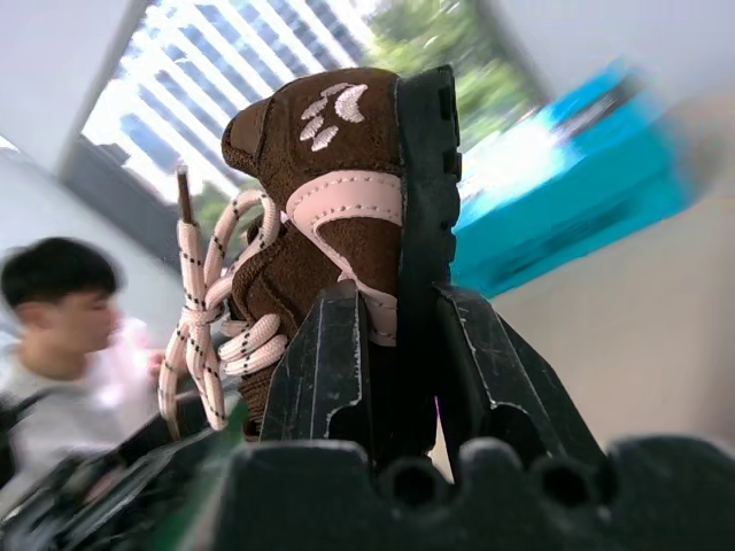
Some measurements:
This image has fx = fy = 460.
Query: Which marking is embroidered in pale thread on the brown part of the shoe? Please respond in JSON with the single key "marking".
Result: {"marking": "paw print"}
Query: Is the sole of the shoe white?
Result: No, it is black.
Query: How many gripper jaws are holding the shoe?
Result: Two gripper jaws are holding the shoe.
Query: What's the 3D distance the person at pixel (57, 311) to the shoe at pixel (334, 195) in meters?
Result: 0.939
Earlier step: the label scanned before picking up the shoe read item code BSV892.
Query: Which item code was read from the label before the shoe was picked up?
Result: BSV892
